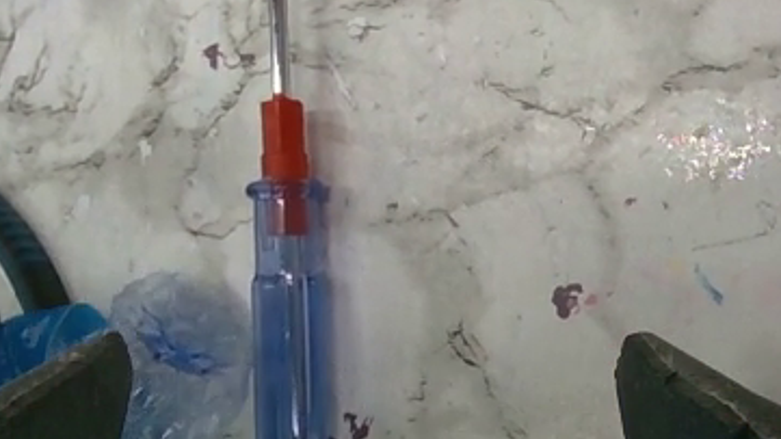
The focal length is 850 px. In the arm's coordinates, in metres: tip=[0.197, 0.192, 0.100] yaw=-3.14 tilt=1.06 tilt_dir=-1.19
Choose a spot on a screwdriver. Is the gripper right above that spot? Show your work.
Screwdriver: at (293, 381)
Spot straight below the gripper: (569, 338)
Offset right in the image ≈ -0.081 m
Offset up in the image ≈ -0.013 m
Image right, in the arm's axes = (cos(yaw), sin(yaw)) = (cos(-3.14), sin(-3.14)) = (-1.000, -0.002)
Image up, in the arm's axes = (-sin(yaw), cos(yaw)) = (0.002, -1.000)
Move = offset right × image right + offset up × image up = -0.081 × (-1.000, -0.002) + (-0.013) × (0.002, -1.000) = (0.081, 0.013) m
Target = tip + move = (0.197, 0.192) + (0.081, 0.013) = (0.278, 0.205) m
Length of the move = √(0.081² + 0.013²) = 0.082 m
Lined up (within 0.02 m)? 0.082 ≥ 0.02, so no
